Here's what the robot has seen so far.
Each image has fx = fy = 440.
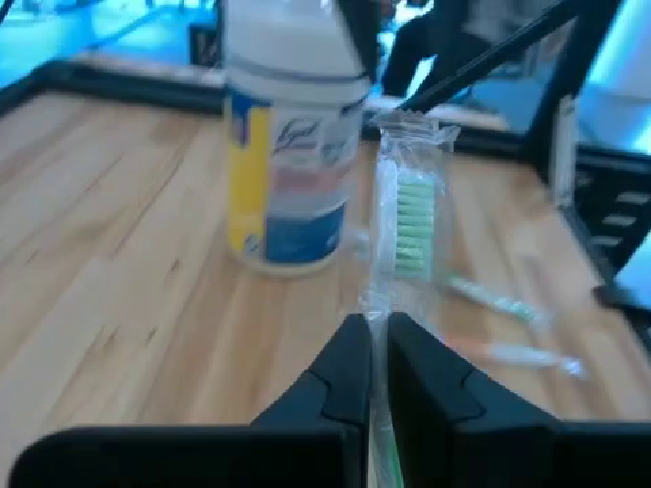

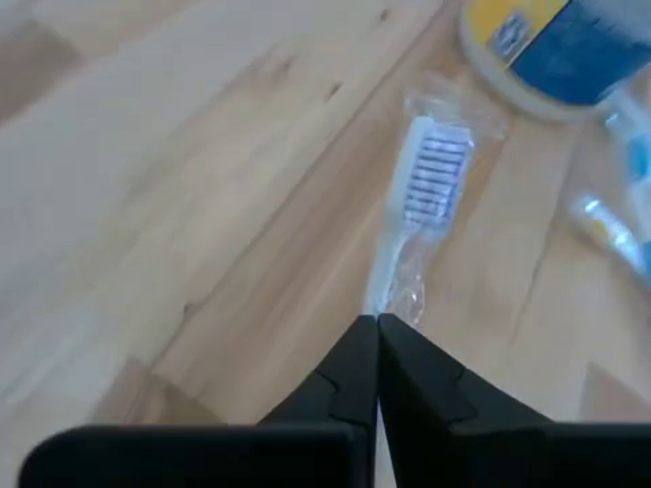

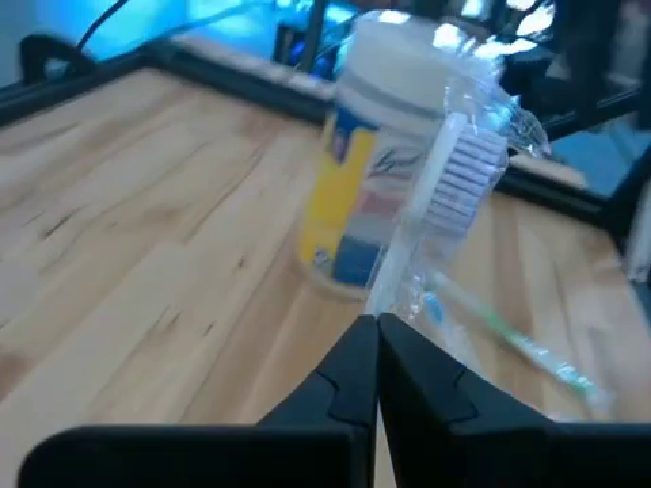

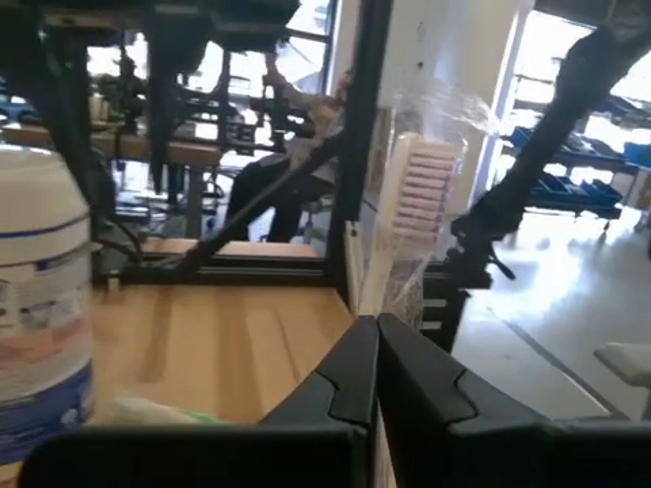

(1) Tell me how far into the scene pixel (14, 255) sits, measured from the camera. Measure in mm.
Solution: 258 mm
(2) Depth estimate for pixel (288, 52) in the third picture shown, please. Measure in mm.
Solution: 2527 mm
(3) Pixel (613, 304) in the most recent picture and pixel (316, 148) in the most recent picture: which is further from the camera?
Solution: pixel (613, 304) in the most recent picture
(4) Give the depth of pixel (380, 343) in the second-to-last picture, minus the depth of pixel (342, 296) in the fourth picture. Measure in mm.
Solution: -560 mm
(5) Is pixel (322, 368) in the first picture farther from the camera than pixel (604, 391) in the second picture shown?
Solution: nope
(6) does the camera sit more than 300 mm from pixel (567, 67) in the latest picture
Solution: yep
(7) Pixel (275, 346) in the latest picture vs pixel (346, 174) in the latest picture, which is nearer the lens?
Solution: pixel (275, 346) in the latest picture
